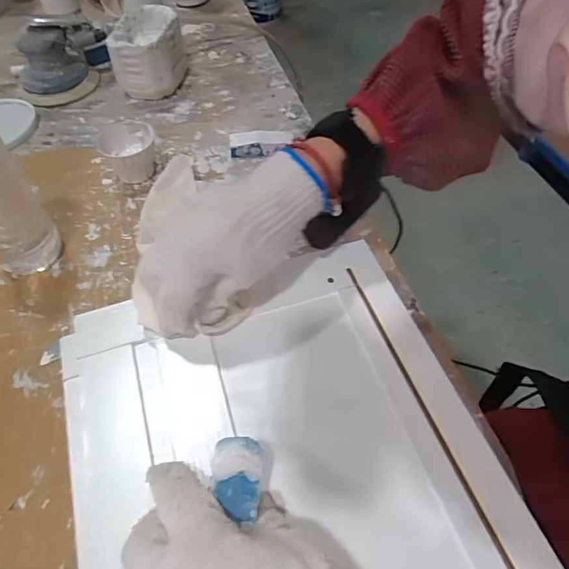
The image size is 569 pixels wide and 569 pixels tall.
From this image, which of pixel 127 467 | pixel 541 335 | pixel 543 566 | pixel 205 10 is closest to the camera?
pixel 543 566

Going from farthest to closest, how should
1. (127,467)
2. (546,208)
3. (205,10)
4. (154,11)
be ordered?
(546,208), (205,10), (154,11), (127,467)

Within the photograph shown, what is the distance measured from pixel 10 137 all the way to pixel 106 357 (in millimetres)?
415

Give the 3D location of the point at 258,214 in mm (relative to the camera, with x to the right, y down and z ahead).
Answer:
(-16, -42, 258)

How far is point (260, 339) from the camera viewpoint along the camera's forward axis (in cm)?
31.2

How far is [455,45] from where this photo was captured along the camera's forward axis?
10.75 inches

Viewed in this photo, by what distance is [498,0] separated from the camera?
252 mm

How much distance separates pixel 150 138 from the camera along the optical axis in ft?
1.601

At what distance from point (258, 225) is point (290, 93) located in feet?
1.358

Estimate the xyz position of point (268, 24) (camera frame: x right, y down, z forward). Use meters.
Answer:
(-0.092, -1.454, 2.371)

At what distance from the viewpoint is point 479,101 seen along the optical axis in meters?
0.269

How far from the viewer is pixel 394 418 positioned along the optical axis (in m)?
0.285

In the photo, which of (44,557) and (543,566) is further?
(44,557)

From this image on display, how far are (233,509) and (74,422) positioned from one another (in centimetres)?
14.7

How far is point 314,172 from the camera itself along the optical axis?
26.9 cm

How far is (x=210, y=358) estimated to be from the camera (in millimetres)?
301

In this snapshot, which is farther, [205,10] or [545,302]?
[545,302]

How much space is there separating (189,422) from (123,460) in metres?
0.048

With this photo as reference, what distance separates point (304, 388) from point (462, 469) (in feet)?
0.329

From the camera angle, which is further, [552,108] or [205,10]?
[205,10]

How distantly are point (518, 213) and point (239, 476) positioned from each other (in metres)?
1.442

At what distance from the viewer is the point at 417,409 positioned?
0.287 m

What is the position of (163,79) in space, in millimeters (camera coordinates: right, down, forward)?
(-165, -278, 569)
